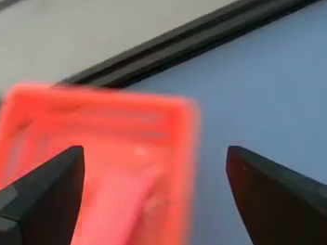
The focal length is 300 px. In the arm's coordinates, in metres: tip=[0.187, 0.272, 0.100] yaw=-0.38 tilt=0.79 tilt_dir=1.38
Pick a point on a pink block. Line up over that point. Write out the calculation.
Pink block: pixel (122, 204)
Going straight down, the gripper lands at: (168, 190)
Gap right in the image ≈ -0.028 m
Gap up in the image ≈ -0.006 m
Image right, in the arm's axes = (cos(yaw), sin(yaw)) = (cos(-0.38), sin(-0.38)) = (0.929, -0.371)
Image up, in the arm's axes = (-sin(yaw), cos(yaw)) = (0.371, 0.929)
Move = gap right × image right + gap up × image up = -0.028 × (0.929, -0.371) + (-0.006) × (0.371, 0.929) = (-0.028, 0.005) m
Target = tip + move = (0.187, 0.272) + (-0.028, 0.005) = (0.159, 0.277) m
Distance to move = √((-0.028)² + 0.005²) = 0.028 m
Lined up before the move (within 0.02 m)? 0.028 ≥ 0.02, so no
